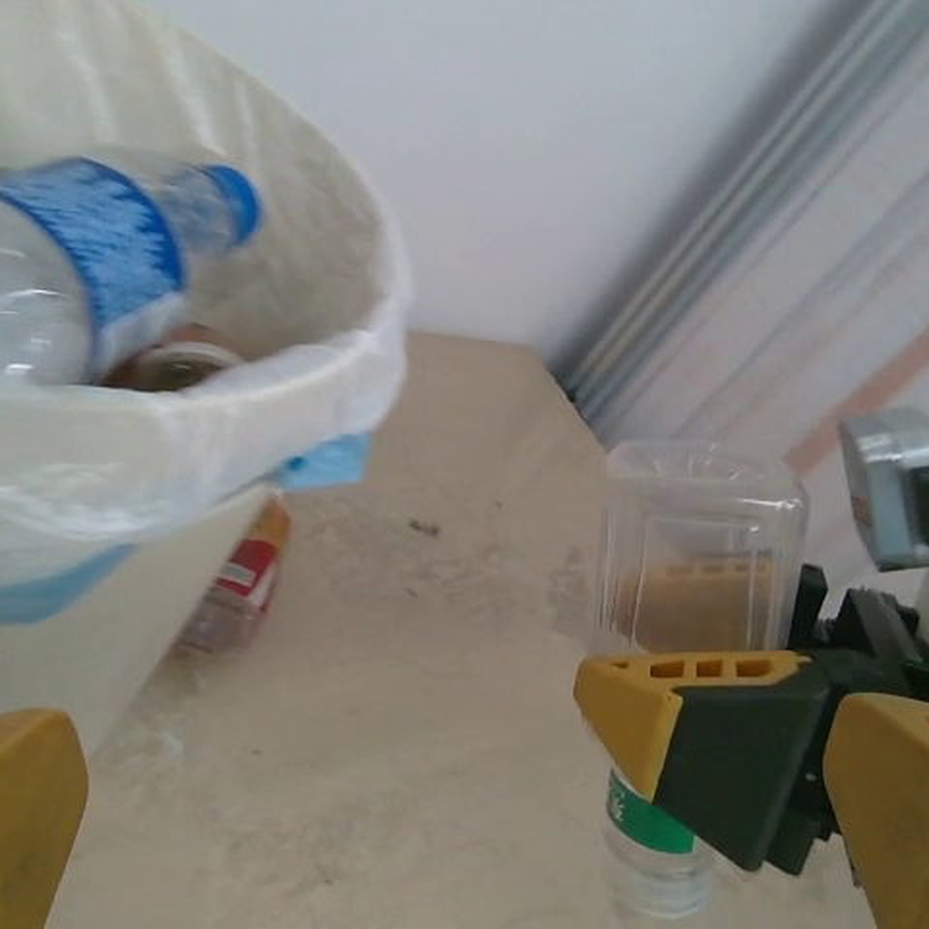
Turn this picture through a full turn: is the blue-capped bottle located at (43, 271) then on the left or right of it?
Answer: Left
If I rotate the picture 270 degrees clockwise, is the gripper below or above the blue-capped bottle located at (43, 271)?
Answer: Above
